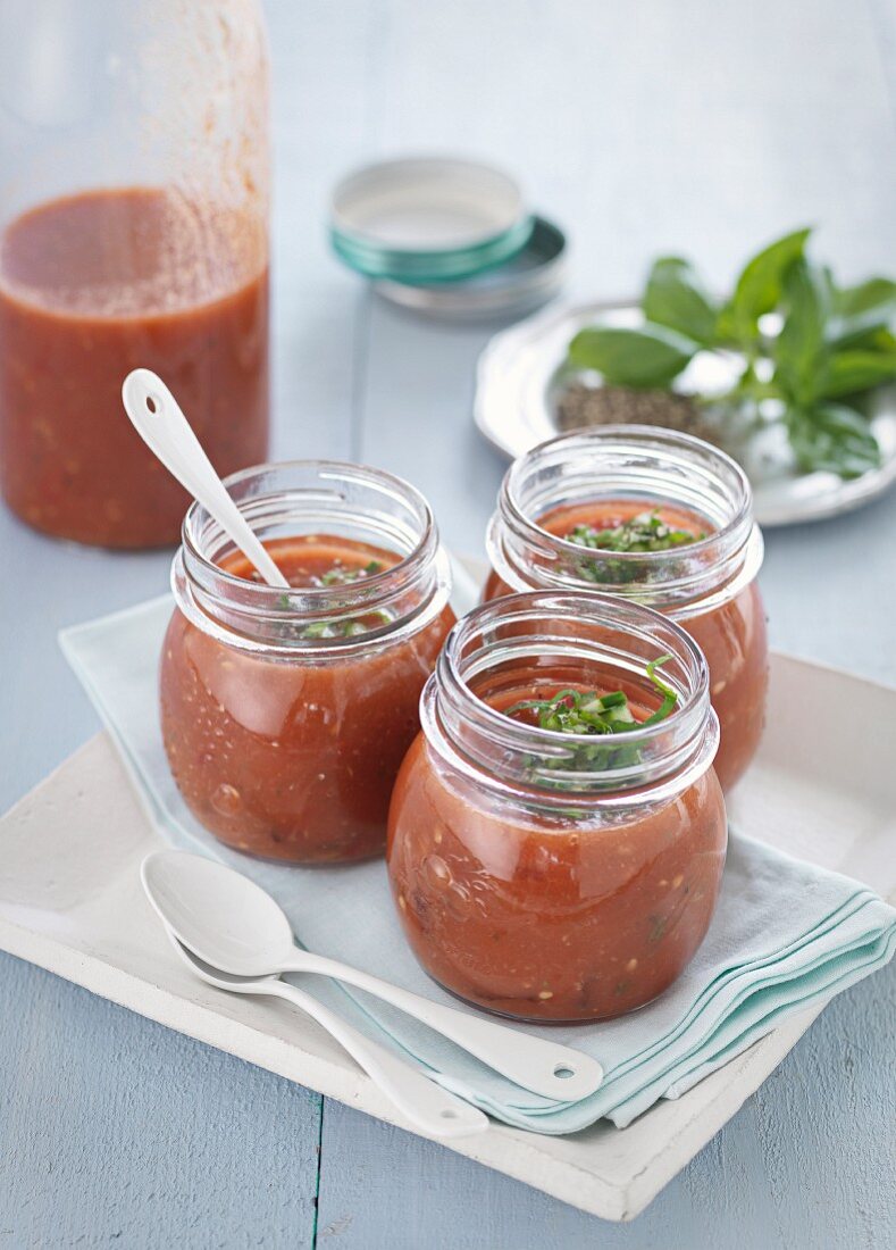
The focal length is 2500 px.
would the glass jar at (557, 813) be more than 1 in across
yes
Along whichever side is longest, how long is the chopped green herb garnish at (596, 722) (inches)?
approximately 1.6 in
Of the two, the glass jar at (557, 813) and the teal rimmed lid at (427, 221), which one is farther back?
the teal rimmed lid
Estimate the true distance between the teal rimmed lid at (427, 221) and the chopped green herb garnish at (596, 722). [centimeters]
approximately 45.7 cm
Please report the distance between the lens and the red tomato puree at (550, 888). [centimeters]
approximately 57.8 cm
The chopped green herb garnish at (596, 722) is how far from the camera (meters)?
approximately 0.596 m
